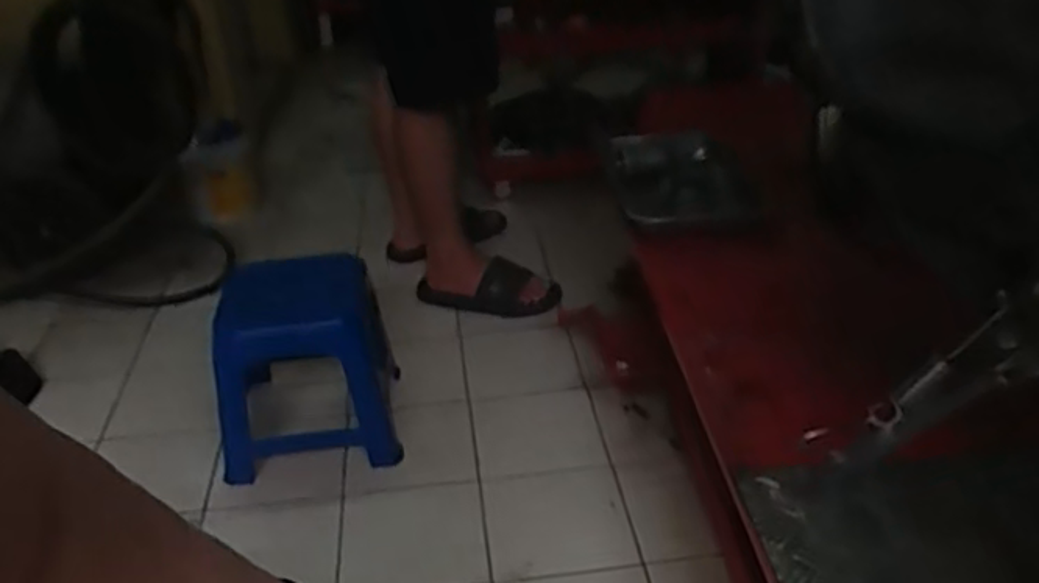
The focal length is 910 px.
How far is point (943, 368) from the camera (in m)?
0.58
